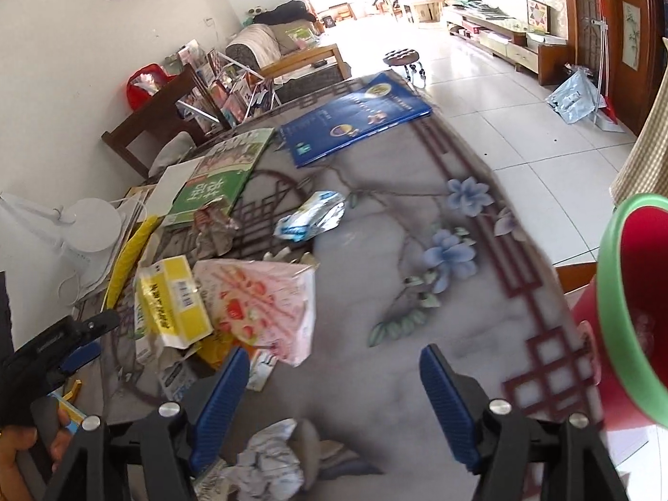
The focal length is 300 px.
Which direction should the crumpled foil be pushed, away from the camera or toward the camera, so it ends up the same distance from the lens as the pink wrapper near <265, 303>?

toward the camera

Suppose someone insists the silver-blue wrapper near <311, 217> is not farther from the camera than the green book. Are they right or wrong?

right

If a level laser beam moves upward across the image from its bottom, which of the pink wrapper near <265, 303> or the silver-blue wrapper near <311, 217> does it cross first?

the pink wrapper

If a grayscale depth render shows close things white and distant things black, which would be whiter, the green book or the crumpled paper ball?

the crumpled paper ball

